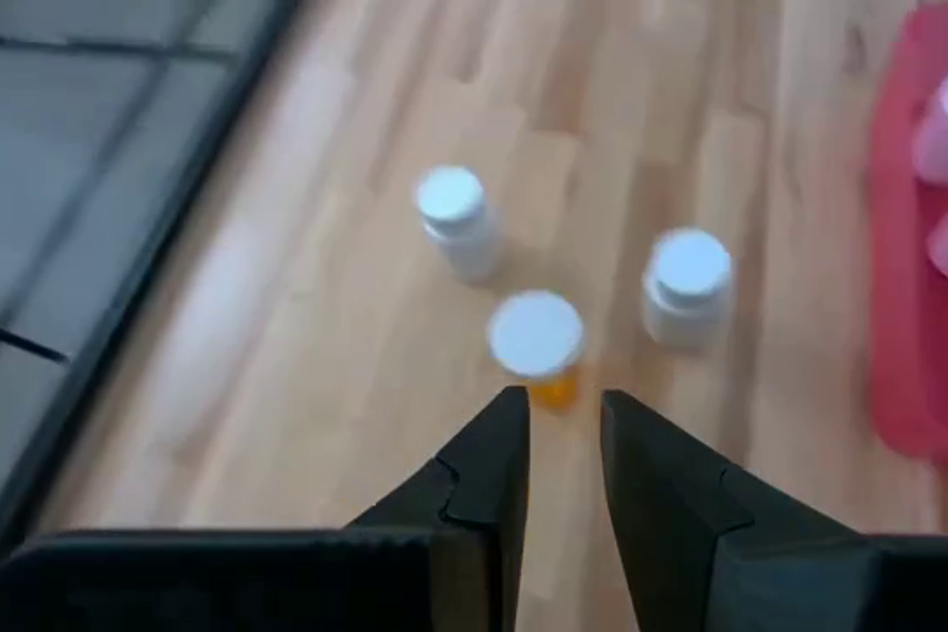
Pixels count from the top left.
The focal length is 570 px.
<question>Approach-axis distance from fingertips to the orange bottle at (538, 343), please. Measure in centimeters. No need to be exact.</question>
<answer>16</answer>
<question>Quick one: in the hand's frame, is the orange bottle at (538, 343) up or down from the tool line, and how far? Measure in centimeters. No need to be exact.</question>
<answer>5 down</answer>
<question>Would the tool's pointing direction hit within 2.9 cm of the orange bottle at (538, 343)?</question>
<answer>no</answer>
